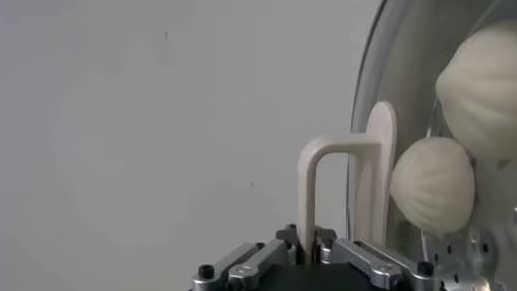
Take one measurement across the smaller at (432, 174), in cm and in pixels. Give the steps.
True size ≈ 7.7 cm
Edge pixels: (432, 137), (432, 234)
Size in pixels = 234 − 137 = 97 px
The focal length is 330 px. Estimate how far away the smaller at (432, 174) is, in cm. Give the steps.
Distance = focal length × true size ÷ size in pixels = 330 × 7.7 ÷ 97 = 26.2 cm
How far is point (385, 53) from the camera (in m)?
0.26
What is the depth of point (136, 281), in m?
0.57
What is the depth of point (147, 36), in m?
0.49
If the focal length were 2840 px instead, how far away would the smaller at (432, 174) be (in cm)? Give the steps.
Distance = focal length × true size ÷ size in pixels = 2840 × 7.7 ÷ 97 = 225.4 cm
